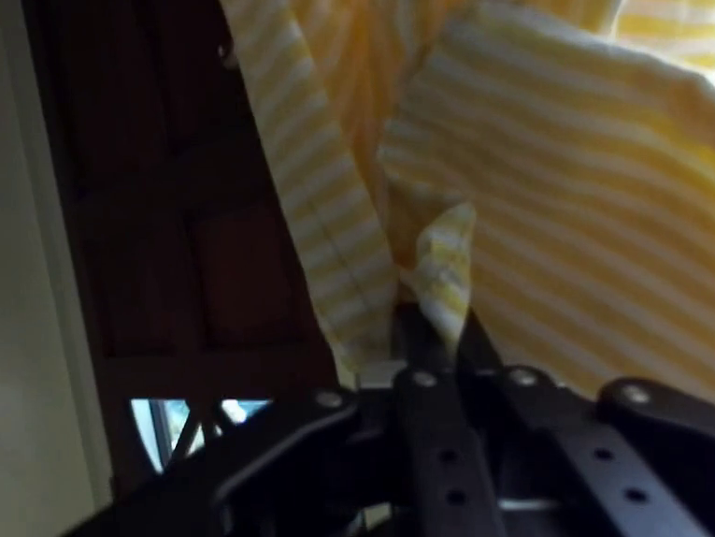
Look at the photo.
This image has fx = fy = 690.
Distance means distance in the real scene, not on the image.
From the spot at (303,409) to the spot at (160,307) it is 147 cm.
The range from the camera to the spot at (107,346) is 170 cm.
When the spot at (399,307) and the spot at (303,409) are compared by distance to the camera, the closer is the spot at (303,409).
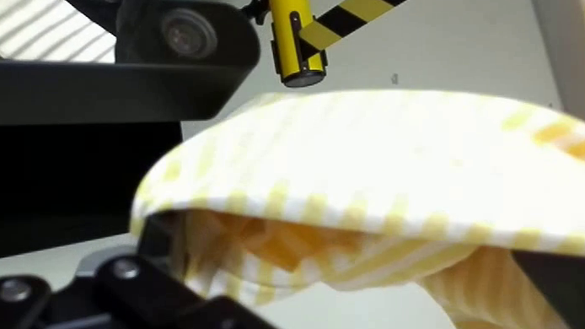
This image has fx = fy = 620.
From the spot at (474,55) to the spot at (37,38) it is 151 cm.
The range from the camera to the spot at (34,272) is 145 cm.
When the spot at (474,55) and the spot at (37,38) are compared by distance to the camera, the closer is the spot at (37,38).
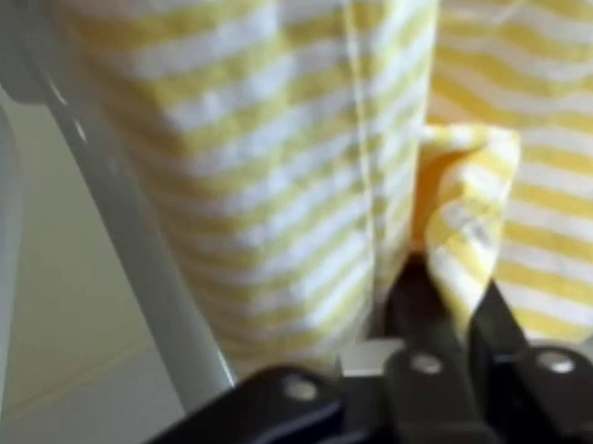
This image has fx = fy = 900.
From the spot at (478,436) to the spot at (404,389) it is 2 cm.
The range from the camera to the spot at (275,353) is 16 cm.
When the spot at (404,389) and the spot at (548,152) are compared by distance to the camera, the closer is the spot at (404,389).
